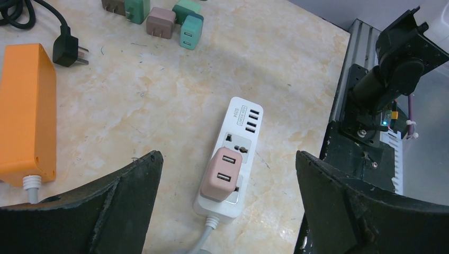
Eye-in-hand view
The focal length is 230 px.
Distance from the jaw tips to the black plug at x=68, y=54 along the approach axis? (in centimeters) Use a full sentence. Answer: Only counting the approach direction, the black plug at x=68, y=54 is forward of the fingertip plane by 17 cm.
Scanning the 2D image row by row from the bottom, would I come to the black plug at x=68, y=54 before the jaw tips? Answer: No.
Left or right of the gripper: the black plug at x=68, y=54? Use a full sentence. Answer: Compared with the jaws, the black plug at x=68, y=54 is off to the left.
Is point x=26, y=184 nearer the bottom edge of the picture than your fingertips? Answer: Yes.
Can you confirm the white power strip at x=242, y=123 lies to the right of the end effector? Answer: Yes
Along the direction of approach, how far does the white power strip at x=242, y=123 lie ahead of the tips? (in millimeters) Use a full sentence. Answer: The axial distance from the jaws to the white power strip at x=242, y=123 is 112 mm.
